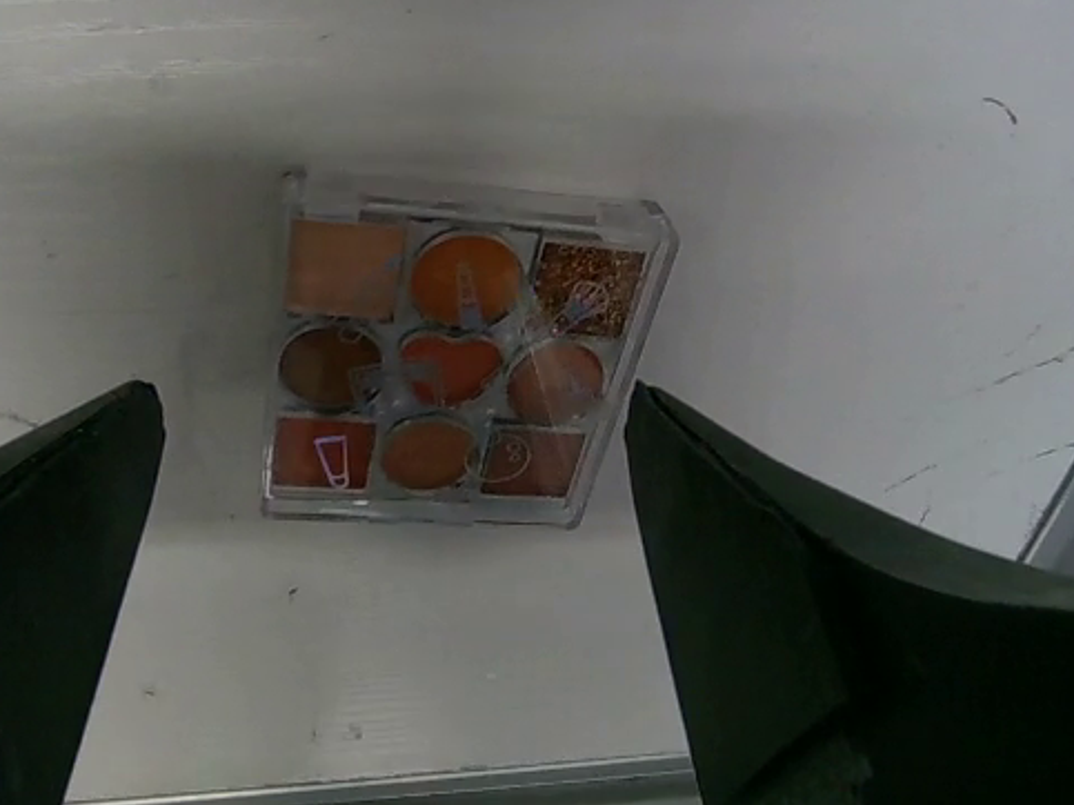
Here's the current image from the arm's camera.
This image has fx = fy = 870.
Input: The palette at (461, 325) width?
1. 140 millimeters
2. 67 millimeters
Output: 2
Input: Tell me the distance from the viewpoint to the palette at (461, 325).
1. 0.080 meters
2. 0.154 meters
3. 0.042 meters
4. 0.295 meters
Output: 2
